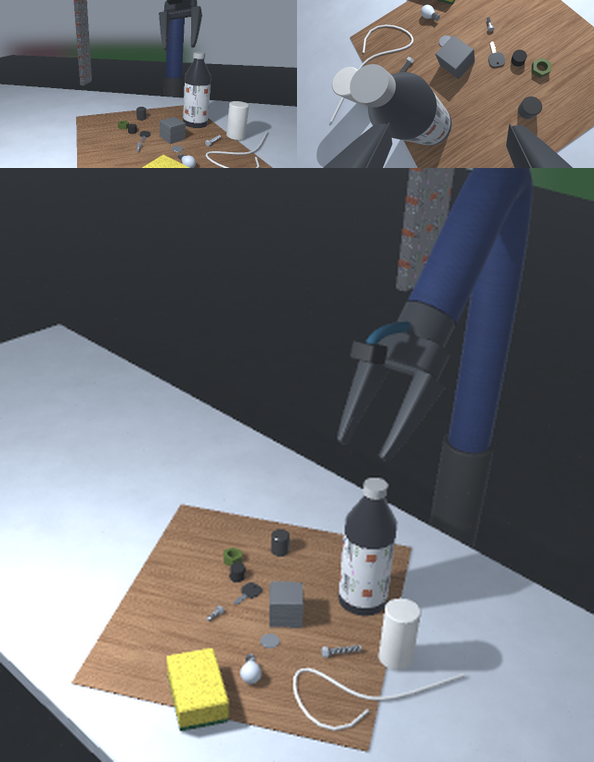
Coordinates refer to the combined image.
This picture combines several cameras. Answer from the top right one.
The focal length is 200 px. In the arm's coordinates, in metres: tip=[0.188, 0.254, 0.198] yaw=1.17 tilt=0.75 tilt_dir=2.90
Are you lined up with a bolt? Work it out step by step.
Bolt: pixel (407, 64)
Spot straight below the gripper: (468, 147)
Gap right in the image ≈ -0.106 m
Gap up in the image ≈ 0.143 m
Image right, in the arm's axes = (cos(yaw), sin(yaw)) = (cos(1.17), sin(1.17)) = (0.390, 0.921)
Image up, in the arm's axes = (-sin(yaw), cos(yaw)) = (-0.921, 0.390)
Move = gap right · image right + gap up · image up = -0.106 · (0.390, 0.921) + 0.143 · (-0.921, 0.390) = (-0.173, -0.042) m
Goal = tip + move = (0.188, 0.254) + (-0.173, -0.042) = (0.015, 0.212) m
Distance to move = √((-0.173)² + (-0.042)²) = 0.178 m
Lined up (within 0.02 m)? 0.178 ≥ 0.02, so no
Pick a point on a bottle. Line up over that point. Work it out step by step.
Bottle: pixel (402, 104)
Spot straight below the gripper: (468, 147)
Gap right in the image ≈ -0.044 m
Gap up in the image ≈ 0.028 m
Image right, in the arm's axes = (cos(yaw), sin(yaw)) = (cos(1.17), sin(1.17)) = (0.390, 0.921)
Image up, in the arm's axes = (-sin(yaw), cos(yaw)) = (-0.921, 0.390)
Move = gap right · image right + gap up · image up = -0.044 · (0.390, 0.921) + 0.028 · (-0.921, 0.390) = (-0.043, -0.030) m
Goal = tip + move = (0.188, 0.254) + (-0.043, -0.030) = (0.145, 0.224) m
Distance to move = √((-0.043)² + (-0.030)²) = 0.052 m
Lined up already (within 0.02 m)? 0.052 ≥ 0.02, so no
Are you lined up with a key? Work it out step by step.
Key: pixel (496, 57)
Spot straight below the gripper: (468, 147)
Gap right in the image ≈ 0.051 m
Gap up in the image ≈ 0.149 m
Image right, in the arm's axes = (cos(yaw), sin(yaw)) = (cos(1.17), sin(1.17)) = (0.390, 0.921)
Image up, in the arm's axes = (-sin(yaw), cos(yaw)) = (-0.921, 0.390)
Move = gap right · image right + gap up · image up = 0.051 · (0.390, 0.921) + 0.149 · (-0.921, 0.390) = (-0.117, 0.105) m
Goal = tip + move = (0.188, 0.254) + (-0.117, 0.105) = (0.071, 0.359) m
Distance to move = √((-0.117)² + 0.105²) = 0.157 m
Lined up (within 0.02 m)? 0.157 ≥ 0.02, so no
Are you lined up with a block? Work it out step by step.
Block: pixel (455, 56)
Spot straight below the gripper: (468, 147)
Gap right in the image ≈ -0.014 m
Gap up in the image ≈ 0.133 m
Image right, in the arm's axes = (cos(yaw), sin(yaw)) = (cos(1.17), sin(1.17)) = (0.390, 0.921)
Image up, in the arm's axes = (-sin(yaw), cos(yaw)) = (-0.921, 0.390)
Move = gap right · image right + gap up · image up = -0.014 · (0.390, 0.921) + 0.133 · (-0.921, 0.390) = (-0.128, 0.039) m
Goal = tip + move = (0.188, 0.254) + (-0.128, 0.039) = (0.060, 0.293) m
Distance to move = √((-0.128)² + 0.039²) = 0.134 m
Lined up (within 0.02 m)? 0.134 ≥ 0.02, so no
